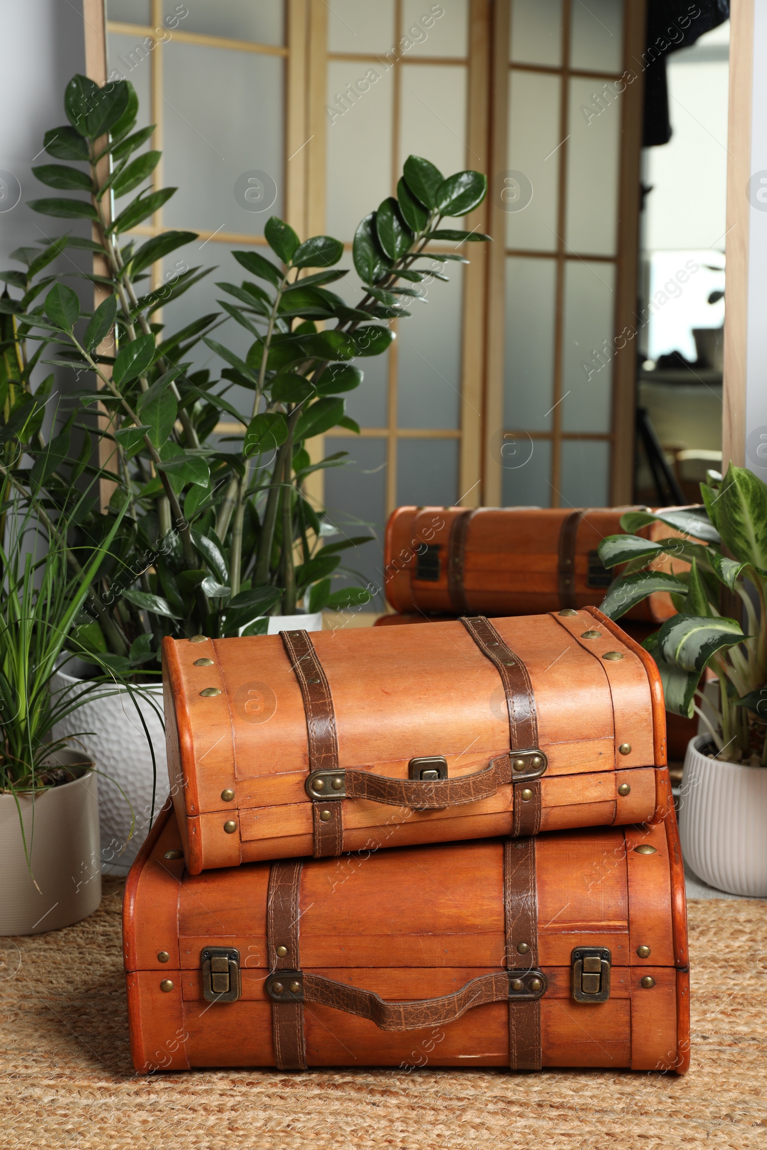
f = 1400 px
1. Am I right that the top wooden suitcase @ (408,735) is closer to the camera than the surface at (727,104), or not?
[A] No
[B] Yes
B
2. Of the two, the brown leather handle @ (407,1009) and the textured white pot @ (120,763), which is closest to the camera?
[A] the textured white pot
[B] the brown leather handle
B
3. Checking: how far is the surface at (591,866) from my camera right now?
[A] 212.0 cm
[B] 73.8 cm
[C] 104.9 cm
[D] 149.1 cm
C
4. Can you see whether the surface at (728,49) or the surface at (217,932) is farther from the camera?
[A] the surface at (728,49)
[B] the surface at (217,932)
A
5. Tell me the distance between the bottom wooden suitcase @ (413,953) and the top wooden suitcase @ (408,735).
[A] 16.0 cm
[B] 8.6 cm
A
